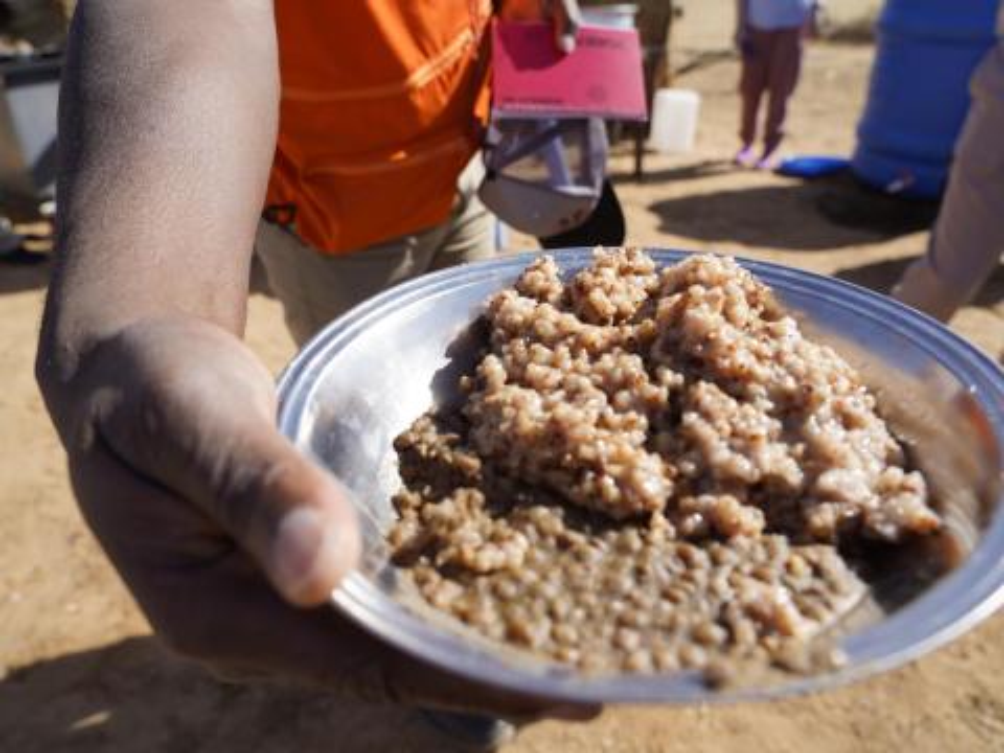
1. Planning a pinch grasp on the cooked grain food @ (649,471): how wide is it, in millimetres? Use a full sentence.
For the cooked grain food @ (649,471), the width is 165 mm.
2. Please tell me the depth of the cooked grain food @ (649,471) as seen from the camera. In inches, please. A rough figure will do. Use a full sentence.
Relative to the camera, the cooked grain food @ (649,471) sits at a depth of 16 in.
